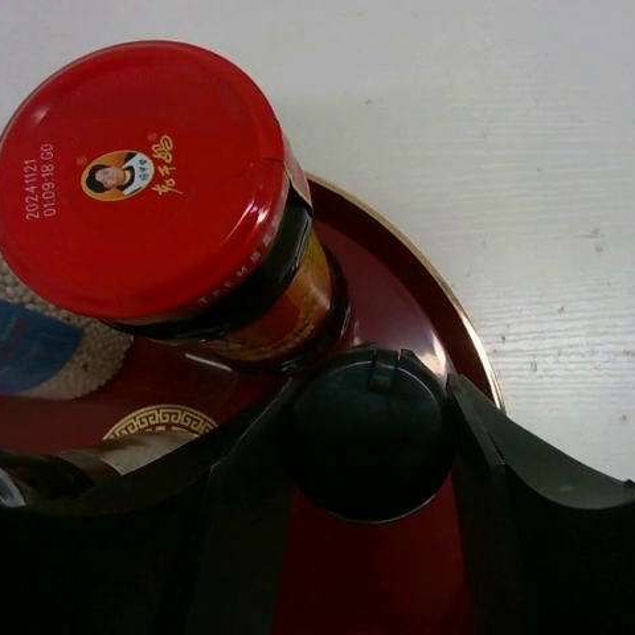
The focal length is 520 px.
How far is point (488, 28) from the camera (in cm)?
27.4
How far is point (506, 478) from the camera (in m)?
0.078
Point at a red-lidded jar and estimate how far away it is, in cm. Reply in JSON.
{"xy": [144, 179], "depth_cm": 11.0}
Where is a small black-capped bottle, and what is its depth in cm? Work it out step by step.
Pixel: (369, 443)
Opposite edges: (347, 351), (391, 520)
Apparent size = sqrt((391 - 347)^2 + (520 - 351)^2) = 175 px
Actual size: about 4.1 cm
Depth = focal length * actual size / apparent size = 520 * 4.1 / 175 = 12.2 cm
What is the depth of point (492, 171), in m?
0.257
